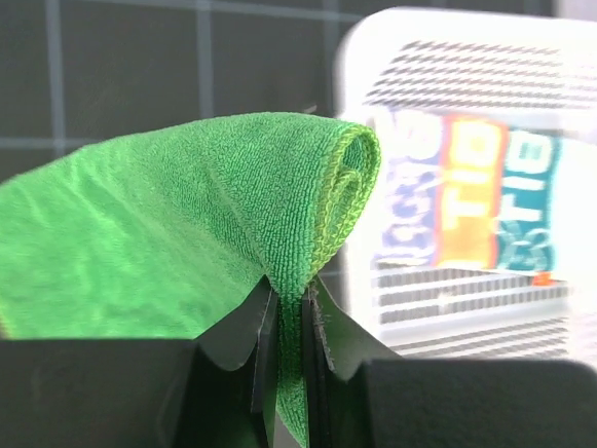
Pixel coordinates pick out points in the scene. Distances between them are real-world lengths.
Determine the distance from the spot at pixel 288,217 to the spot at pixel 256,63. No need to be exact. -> Roughly 0.24 metres.
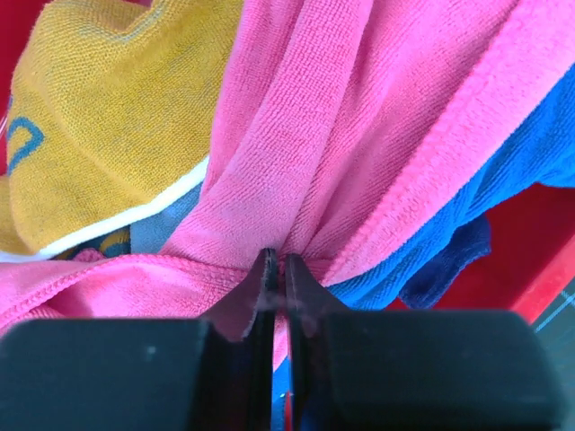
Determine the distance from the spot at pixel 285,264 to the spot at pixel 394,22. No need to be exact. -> Roughly 0.09 metres.
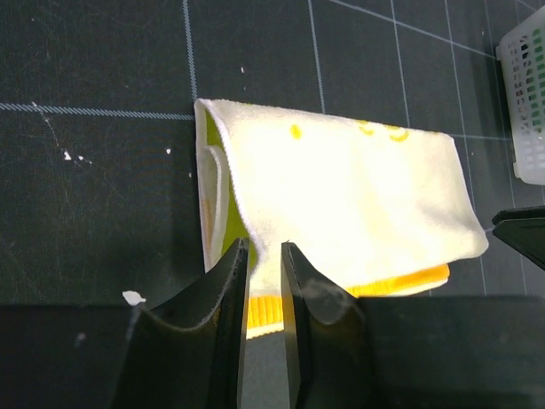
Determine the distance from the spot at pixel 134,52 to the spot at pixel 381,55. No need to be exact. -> Roughly 0.22 metres.
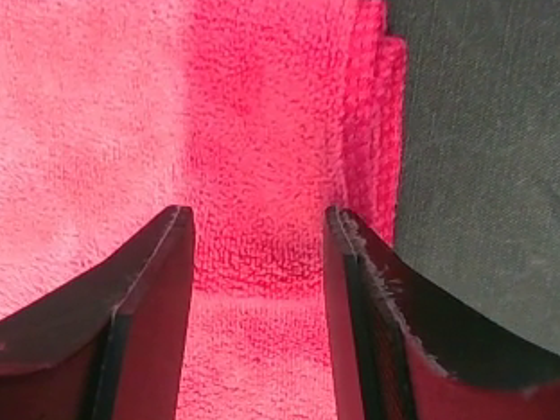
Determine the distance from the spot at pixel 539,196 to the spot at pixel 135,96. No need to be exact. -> Roughly 0.10 metres.
